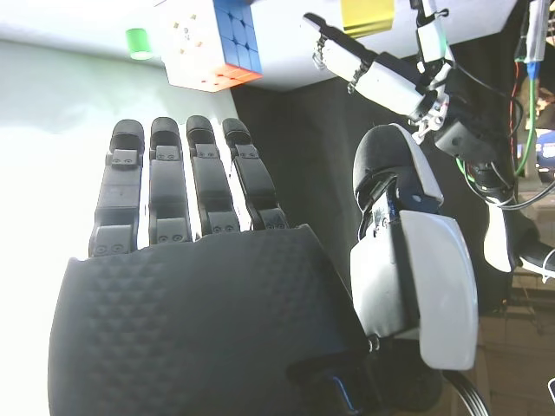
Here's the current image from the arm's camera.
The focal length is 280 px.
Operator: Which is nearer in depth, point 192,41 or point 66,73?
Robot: point 192,41
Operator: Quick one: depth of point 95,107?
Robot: about 44.1 cm
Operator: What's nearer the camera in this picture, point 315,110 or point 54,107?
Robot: point 54,107
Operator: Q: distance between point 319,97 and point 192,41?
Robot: about 60.3 cm
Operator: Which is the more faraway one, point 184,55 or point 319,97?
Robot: point 319,97
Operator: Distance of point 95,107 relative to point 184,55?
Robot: about 20.4 cm
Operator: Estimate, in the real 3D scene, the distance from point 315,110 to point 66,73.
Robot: about 65.7 cm
